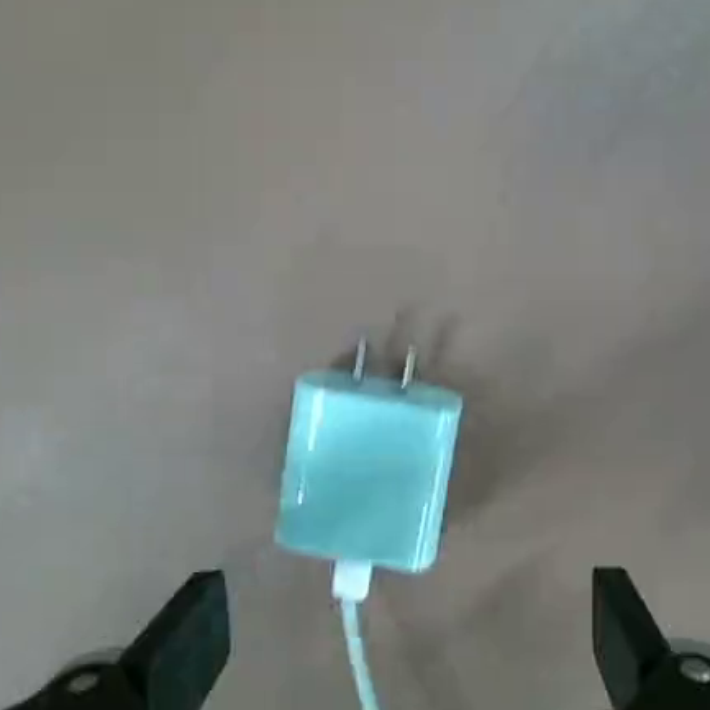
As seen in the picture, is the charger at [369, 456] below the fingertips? No.
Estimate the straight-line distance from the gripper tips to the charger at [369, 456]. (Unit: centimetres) Around 3.1 cm to the charger.
